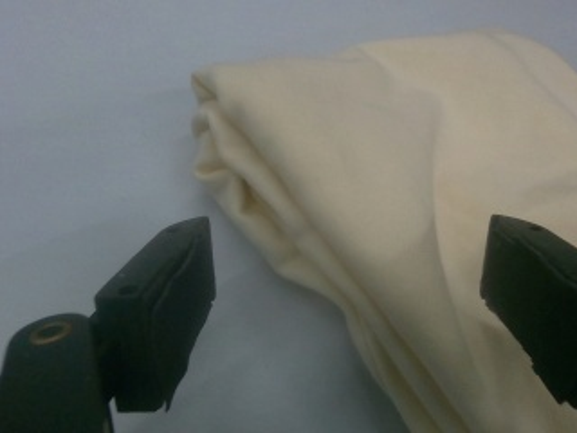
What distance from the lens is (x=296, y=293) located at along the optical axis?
134 millimetres

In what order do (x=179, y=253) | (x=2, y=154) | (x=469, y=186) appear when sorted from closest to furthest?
1. (x=179, y=253)
2. (x=469, y=186)
3. (x=2, y=154)

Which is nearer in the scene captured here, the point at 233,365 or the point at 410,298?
the point at 410,298

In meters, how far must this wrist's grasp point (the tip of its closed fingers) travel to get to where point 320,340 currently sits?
0.037

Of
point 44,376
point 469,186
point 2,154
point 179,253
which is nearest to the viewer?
point 44,376

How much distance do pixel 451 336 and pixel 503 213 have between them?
1.80 inches

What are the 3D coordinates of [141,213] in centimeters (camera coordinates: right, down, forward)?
(-5.0, -0.1, 13.6)

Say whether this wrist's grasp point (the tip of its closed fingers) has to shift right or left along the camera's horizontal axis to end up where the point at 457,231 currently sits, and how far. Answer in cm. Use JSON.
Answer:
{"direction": "right", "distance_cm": 2.8}

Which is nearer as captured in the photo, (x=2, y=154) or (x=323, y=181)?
(x=323, y=181)

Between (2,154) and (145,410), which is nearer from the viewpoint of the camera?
(145,410)

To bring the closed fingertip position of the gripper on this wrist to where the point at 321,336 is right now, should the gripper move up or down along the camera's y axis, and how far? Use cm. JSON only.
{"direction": "down", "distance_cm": 3.2}

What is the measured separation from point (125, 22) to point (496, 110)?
0.155 meters

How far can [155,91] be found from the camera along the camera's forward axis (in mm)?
158

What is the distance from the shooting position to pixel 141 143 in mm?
147

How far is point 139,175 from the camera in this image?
14.2 centimetres

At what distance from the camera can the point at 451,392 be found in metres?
0.079

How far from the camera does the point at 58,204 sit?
13.2 centimetres

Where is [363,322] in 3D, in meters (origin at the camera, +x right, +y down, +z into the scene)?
(0.018, 0.025, 0.090)

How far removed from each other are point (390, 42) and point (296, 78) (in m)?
0.077

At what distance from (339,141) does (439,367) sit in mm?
56

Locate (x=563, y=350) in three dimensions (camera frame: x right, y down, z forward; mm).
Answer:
(49, 24, 66)

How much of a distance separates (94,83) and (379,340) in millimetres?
141

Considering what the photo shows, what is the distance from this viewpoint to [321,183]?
8.9 cm

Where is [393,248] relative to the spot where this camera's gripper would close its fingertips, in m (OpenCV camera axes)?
(0.007, 0.000, -0.027)

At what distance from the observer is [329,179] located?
90 millimetres

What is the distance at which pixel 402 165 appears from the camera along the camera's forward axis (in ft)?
0.326

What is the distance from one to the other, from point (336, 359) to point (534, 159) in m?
0.092
